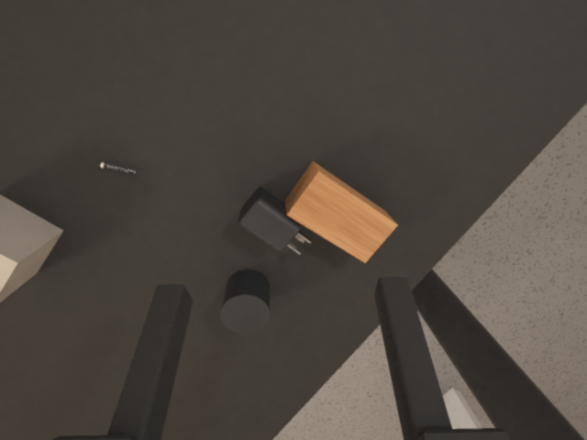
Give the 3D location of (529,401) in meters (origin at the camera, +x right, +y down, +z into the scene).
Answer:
(0.340, 0.262, 0.451)

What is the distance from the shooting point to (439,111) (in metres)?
0.241

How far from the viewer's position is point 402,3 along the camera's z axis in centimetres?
21.1

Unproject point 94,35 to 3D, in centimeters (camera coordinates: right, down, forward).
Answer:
(-13.1, -12.1, 20.6)

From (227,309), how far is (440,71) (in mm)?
243

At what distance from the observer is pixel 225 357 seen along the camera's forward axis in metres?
0.324

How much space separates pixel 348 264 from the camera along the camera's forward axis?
0.950 ft

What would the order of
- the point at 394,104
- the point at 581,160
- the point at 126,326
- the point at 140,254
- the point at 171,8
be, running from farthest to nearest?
the point at 581,160 > the point at 126,326 > the point at 140,254 > the point at 394,104 > the point at 171,8

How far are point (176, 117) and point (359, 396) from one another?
58.64 inches

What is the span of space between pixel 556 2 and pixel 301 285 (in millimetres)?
286

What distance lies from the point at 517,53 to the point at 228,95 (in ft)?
0.698

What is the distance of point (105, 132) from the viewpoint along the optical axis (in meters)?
0.230

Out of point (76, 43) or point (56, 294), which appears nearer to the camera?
point (76, 43)

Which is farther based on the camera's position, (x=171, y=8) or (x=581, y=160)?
(x=581, y=160)

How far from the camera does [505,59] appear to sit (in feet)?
0.754

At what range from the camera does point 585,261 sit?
1183mm

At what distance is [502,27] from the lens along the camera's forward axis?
0.727ft
